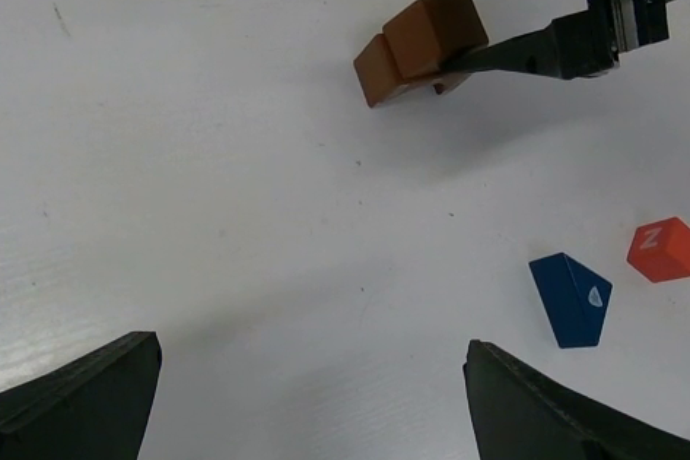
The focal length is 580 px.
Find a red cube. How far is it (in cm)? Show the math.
Location: (665, 248)
Edges: (659, 221), (671, 280)
Size in pixels = √((671 - 659)² + (280 - 221)²) = 60 px
Physical size ≈ 3.9 cm
Depth = focal length · physical size / size in pixels = 580 · 3.9 / 60 = 37.7 cm
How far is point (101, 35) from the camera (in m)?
0.27
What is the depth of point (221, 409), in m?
0.27
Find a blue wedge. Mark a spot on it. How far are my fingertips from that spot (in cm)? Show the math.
Where the fingertips would meet: pixel (307, 351), depth ≈ 14.9 cm
Blue wedge: pixel (572, 300), depth ≈ 33.1 cm
Forward = object depth - fingertip depth = 33.1 - 14.9 = 18.2 cm
Right of the fingertips ≈ 14.6 cm
Down from the fingertips ≈ -0.9 cm
Distance = √(forward² + right² + down²) = √(18.2² + 14.6² + (-0.9)²) = 23.3 cm
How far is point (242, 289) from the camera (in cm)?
27.9
